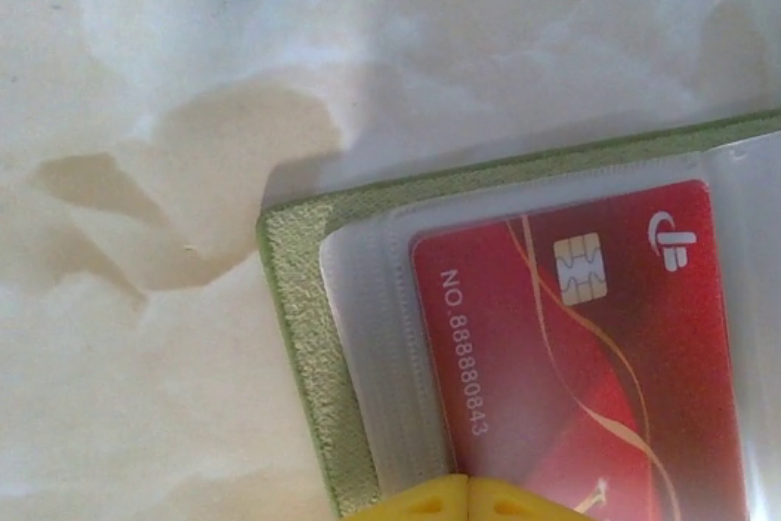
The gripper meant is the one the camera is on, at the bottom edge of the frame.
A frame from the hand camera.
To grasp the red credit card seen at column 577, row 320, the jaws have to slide right.
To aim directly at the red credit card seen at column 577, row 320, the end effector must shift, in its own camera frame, up.
